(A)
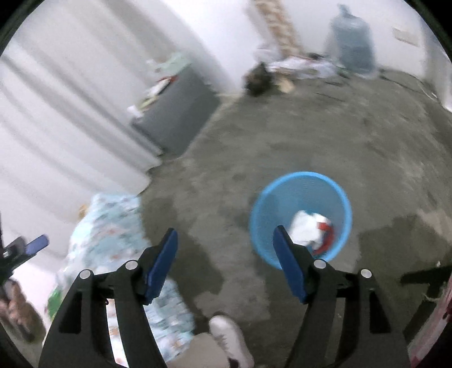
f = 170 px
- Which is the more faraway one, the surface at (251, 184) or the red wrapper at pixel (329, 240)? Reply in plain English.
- The surface at (251, 184) sits farther back.
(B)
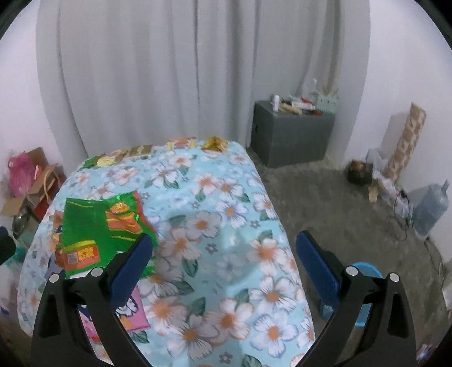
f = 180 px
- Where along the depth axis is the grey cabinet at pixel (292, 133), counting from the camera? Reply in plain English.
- Roughly 111.1 cm from the viewpoint.
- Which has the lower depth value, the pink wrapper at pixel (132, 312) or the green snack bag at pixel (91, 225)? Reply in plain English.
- the pink wrapper
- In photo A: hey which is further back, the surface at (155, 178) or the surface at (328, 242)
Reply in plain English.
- The surface at (155, 178) is the more distant one.
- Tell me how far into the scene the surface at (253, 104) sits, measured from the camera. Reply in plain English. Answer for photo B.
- It's 121.4 cm away.
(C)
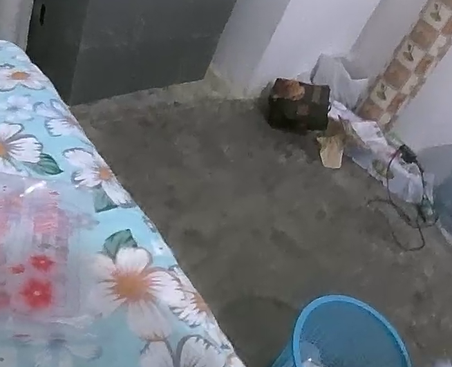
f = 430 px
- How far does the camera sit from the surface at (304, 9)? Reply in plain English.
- 143.8 cm from the camera.
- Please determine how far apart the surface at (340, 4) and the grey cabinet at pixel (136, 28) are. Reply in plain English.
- Around 82.8 cm, point to point.
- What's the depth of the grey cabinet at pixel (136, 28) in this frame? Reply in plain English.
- The depth is 117.1 cm.
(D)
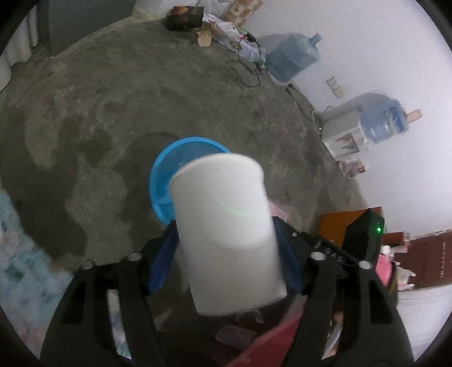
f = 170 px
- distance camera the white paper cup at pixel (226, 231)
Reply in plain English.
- It's roughly 8.8 cm from the lens.
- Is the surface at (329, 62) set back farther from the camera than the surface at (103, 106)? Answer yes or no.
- Yes
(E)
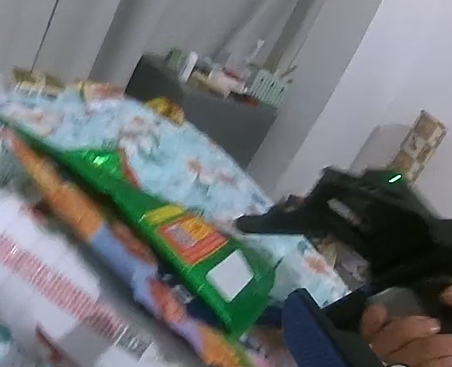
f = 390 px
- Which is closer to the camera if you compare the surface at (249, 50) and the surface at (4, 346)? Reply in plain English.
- The surface at (4, 346), I think.
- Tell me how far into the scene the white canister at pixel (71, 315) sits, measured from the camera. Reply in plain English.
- The camera is 16.8 cm from the white canister at pixel (71, 315).
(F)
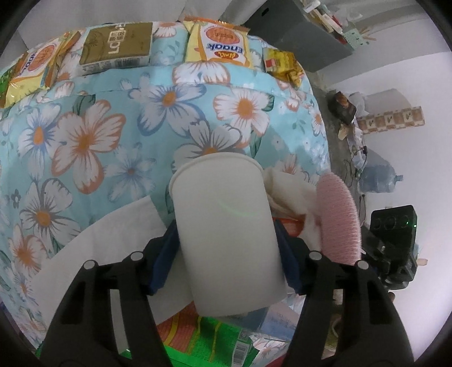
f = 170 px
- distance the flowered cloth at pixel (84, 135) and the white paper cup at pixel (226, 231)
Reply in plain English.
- approx 13.5 cm
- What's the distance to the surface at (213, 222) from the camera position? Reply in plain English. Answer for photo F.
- It's about 8.9 cm away.
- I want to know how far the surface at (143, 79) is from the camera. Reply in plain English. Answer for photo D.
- About 59.2 cm.
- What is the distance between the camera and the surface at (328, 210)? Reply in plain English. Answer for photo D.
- Around 108.1 cm.
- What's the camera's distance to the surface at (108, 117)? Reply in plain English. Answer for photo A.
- The depth is 95.0 cm.
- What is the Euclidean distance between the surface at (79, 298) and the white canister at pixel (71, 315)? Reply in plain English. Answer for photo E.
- Somewhere around 0.9 cm.
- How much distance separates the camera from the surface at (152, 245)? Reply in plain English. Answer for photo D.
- About 8.6 cm.
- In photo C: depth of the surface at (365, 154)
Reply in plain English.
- Roughly 152.2 cm from the viewpoint.
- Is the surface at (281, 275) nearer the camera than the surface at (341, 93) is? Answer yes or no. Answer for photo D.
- Yes
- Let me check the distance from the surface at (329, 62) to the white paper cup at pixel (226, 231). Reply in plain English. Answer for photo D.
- Approximately 141.9 cm.
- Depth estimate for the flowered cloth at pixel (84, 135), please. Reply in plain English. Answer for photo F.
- Its depth is about 10.5 cm.
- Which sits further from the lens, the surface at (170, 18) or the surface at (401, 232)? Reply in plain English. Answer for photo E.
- The more distant is the surface at (170, 18).
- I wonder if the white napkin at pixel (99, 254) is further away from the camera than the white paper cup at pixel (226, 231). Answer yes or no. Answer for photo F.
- Yes
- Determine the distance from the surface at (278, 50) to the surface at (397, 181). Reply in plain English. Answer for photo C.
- 65.7 cm
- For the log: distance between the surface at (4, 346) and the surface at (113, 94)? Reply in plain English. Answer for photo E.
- Somewhere around 48.0 cm.
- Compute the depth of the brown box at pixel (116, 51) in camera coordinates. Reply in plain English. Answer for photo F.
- Roughly 10.4 cm.
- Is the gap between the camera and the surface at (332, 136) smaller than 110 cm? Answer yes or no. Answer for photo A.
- Yes
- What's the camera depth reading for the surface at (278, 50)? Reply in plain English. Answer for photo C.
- Depth: 153.6 cm.
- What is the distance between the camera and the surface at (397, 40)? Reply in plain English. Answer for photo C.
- Maybe 168.2 cm.
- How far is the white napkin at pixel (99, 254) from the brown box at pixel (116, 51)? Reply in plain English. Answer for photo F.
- About 18.5 cm, straight-line.
